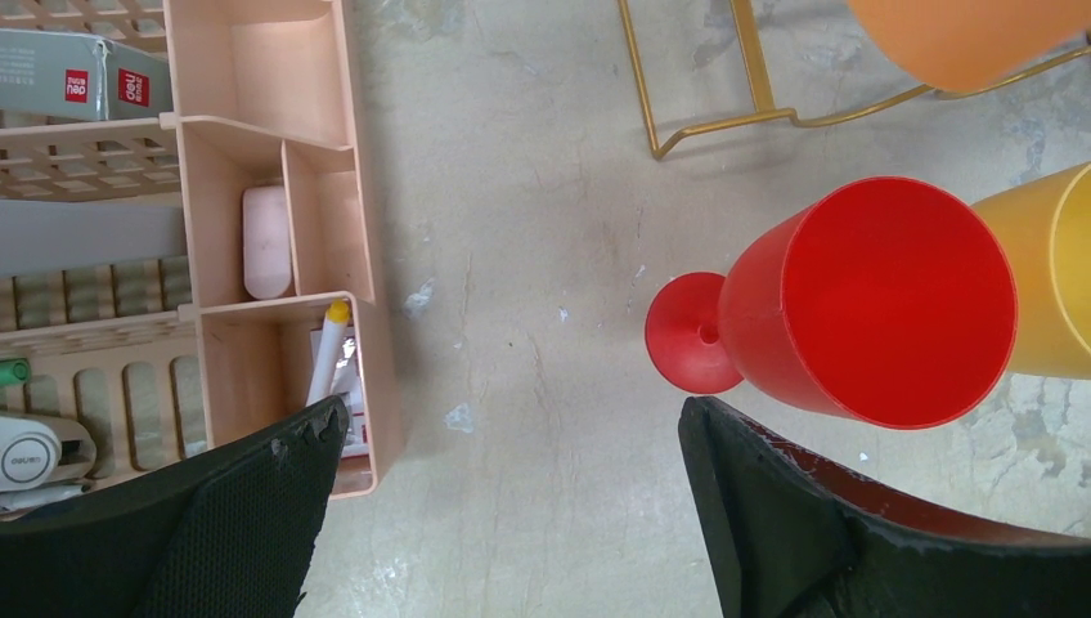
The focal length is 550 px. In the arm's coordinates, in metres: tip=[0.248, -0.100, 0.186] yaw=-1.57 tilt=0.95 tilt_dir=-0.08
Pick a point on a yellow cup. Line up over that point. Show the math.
Yellow cup: at (1036, 215)
Spot straight below the gripper: (503, 391)
Error right in the picture: about 0.181 m
Error up in the picture: about 0.066 m
Picture right, in the arm's axes = (cos(yaw), sin(yaw)) = (cos(-1.57), sin(-1.57)) = (0.001, -1.000)
Picture up, in the arm's axes = (-sin(yaw), cos(yaw)) = (1.000, 0.001)
Move = error right * picture right + error up * picture up = 0.181 * (0.001, -1.000) + 0.066 * (1.000, 0.001) = (0.066, -0.181) m
New position = tip + move = (0.248, -0.100) + (0.066, -0.181) = (0.314, -0.281) m
Distance to move = sqrt(0.066^2 + (-0.181)^2) = 0.193 m
Lined up before moving (within 0.02 m)? 0.193 >= 0.02, so no
